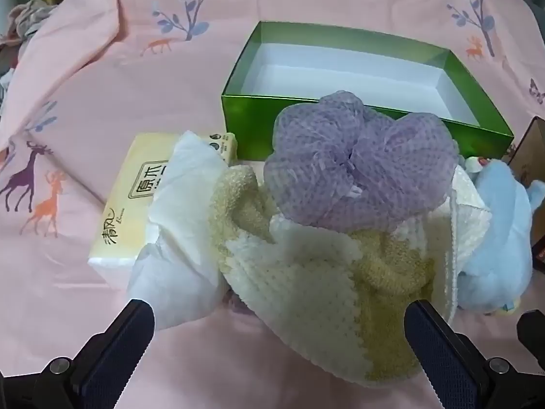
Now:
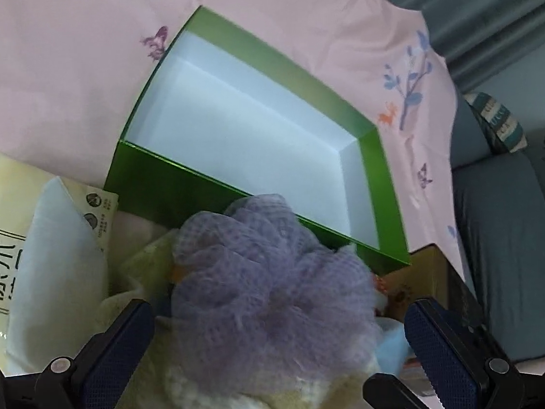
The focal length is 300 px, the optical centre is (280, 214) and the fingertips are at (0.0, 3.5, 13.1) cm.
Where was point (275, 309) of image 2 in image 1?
[353, 155]
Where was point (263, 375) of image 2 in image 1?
[357, 212]
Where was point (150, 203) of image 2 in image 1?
[265, 143]
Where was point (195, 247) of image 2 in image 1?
[279, 128]
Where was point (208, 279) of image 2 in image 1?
[289, 141]
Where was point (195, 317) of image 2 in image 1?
[280, 163]
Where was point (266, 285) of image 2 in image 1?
[341, 140]
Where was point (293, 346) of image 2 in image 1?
[378, 183]
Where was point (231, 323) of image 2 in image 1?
[314, 165]
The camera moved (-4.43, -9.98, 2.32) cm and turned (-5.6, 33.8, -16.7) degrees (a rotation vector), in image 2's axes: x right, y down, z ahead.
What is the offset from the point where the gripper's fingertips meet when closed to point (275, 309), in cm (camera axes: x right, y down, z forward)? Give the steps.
In image 1: (353, 155)
Lens distortion: small
With the camera's turn undone = (353, 155) rotated by (5.6, -33.8, 16.7) degrees = (192, 120)
Parallax in y = 120 − 309 = -189 px
Pixels from centre = 120 − 214 = -94 px
Depth = (focal length × move down − pixels from centre × move ahead) ÷ parallax = (300 × (-9.98) − (-94) × 2.32) ÷ (-189) = (-2994 − (-218.08)) ÷ (-189) = -2775.92 ÷ (-189) = 14.7 cm
Right of the camera ≈ -0.3 cm
Down from the camera ≈ 4.8 cm
Offset = (right, down, depth) − fingertips = (-0.3, 4.8, 14.7) − (0.0, 3.5, 13.1) = (-0.3, 1.3, 1.6) cm
Between the fingers? maybe
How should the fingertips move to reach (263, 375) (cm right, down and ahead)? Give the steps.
In image 1: (357, 212)
Lens distortion: too large to triangulate
Depth ≈ 12.9 cm
Right of the camera ≈ -0.8 cm
Down from the camera ≈ 7.7 cm
Offset = (right, down, depth) − fingertips = (-0.8, 7.7, 12.9) − (0.0, 3.5, 13.1) = (-0.8, 4.2, -0.2) cm
Between the fingers? no
